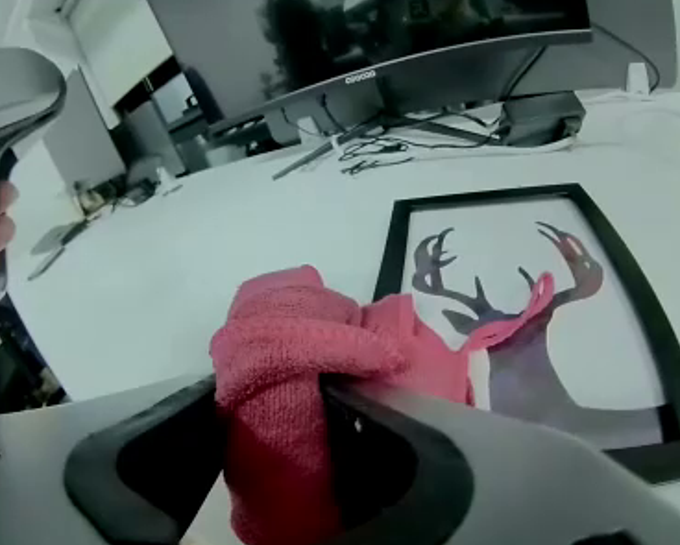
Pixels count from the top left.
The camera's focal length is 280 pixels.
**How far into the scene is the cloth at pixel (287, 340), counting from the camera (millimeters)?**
96 mm

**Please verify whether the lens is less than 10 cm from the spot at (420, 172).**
nope

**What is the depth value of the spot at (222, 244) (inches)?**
11.7 in

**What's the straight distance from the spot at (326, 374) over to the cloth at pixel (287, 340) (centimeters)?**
1.9 cm

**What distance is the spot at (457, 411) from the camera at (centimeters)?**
7.7 cm

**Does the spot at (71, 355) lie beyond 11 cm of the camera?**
yep

